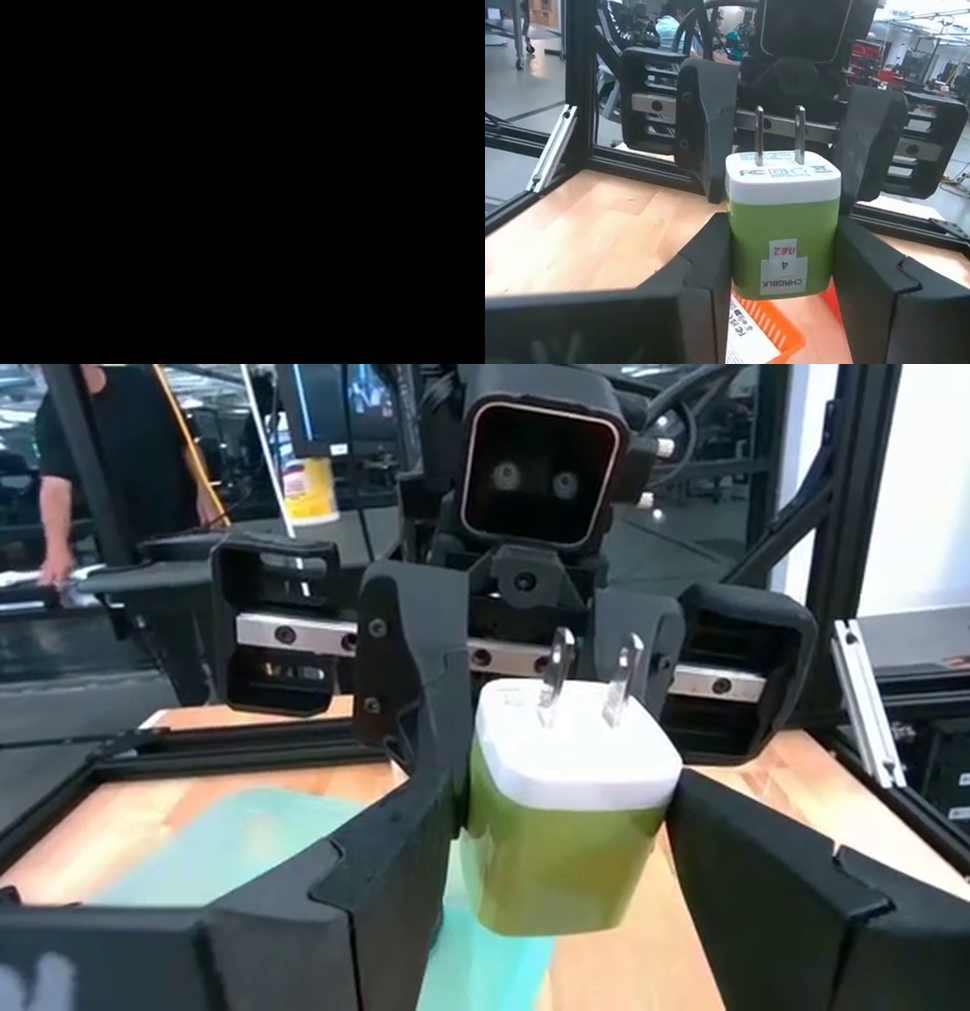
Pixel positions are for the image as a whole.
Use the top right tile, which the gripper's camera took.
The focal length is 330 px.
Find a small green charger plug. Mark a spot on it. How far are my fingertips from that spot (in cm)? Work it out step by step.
Where the fingertips would meet: at (788, 236), depth ≈ 10.9 cm
Small green charger plug: at (782, 238), depth ≈ 8.9 cm
Ahead = object depth - fingertip depth = 8.9 - 10.9 = -2.0 cm
Right of the fingertips ≈ -0.3 cm
Down from the fingertips ≈ -0.3 cm
Total distance = sqrt(ahead^2 + right^2 + down^2) = sqrt((-2.0)^2 + (-0.3)^2 + (-0.3)^2) = 2.0 cm
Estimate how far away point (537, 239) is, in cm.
39.1
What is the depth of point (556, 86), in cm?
346.8
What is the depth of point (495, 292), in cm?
31.2
